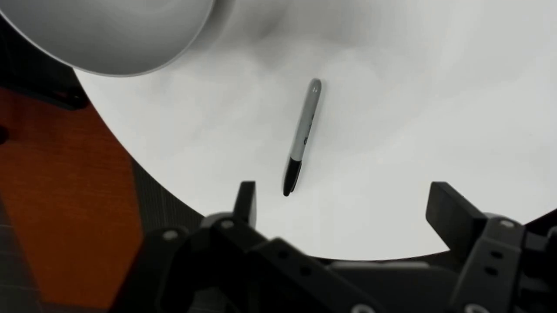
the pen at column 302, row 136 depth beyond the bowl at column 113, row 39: 6.1 cm
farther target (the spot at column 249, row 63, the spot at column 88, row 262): the spot at column 88, row 262
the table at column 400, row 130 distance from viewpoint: 32.3 cm
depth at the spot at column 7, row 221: 137.3 cm
